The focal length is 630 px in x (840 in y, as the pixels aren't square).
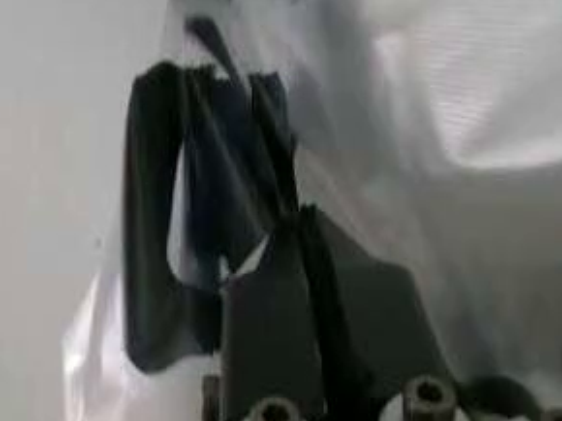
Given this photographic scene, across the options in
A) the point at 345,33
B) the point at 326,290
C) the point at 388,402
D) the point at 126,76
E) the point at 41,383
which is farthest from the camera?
the point at 41,383

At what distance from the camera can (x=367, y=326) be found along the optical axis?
108 mm

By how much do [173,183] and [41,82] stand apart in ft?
0.499

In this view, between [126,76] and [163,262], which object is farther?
[126,76]

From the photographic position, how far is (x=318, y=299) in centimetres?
12.2

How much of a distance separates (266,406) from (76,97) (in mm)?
199

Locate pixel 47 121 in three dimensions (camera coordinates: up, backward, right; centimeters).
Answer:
(2.9, -27.1, -10.3)

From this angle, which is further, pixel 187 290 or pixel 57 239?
pixel 57 239

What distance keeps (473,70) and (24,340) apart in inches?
9.49

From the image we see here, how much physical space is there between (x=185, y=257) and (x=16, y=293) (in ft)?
0.643

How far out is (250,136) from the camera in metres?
0.144

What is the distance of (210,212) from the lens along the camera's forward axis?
0.142m

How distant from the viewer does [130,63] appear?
24.5 centimetres

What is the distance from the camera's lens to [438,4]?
16.8 centimetres

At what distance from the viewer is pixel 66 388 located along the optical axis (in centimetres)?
29.0

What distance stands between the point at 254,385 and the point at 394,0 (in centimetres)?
10.3

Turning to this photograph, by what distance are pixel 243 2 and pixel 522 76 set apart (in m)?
0.077

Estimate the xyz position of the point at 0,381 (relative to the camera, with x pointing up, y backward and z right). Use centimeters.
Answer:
(-6.8, -32.3, -15.0)

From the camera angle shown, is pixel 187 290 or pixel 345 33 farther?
pixel 345 33

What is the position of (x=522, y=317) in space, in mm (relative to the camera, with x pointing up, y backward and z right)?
(-21, -165, 62)

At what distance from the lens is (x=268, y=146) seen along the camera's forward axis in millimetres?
143

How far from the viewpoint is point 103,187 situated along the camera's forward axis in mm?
263

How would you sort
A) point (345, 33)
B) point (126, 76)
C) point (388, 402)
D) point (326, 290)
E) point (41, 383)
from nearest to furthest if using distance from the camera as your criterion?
point (388, 402), point (326, 290), point (345, 33), point (126, 76), point (41, 383)
